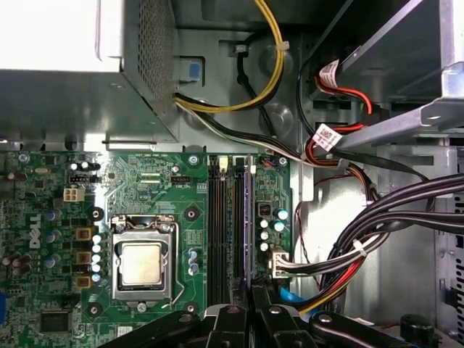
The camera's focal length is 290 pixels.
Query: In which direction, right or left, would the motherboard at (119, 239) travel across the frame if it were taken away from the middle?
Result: left
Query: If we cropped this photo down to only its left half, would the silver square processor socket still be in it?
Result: yes
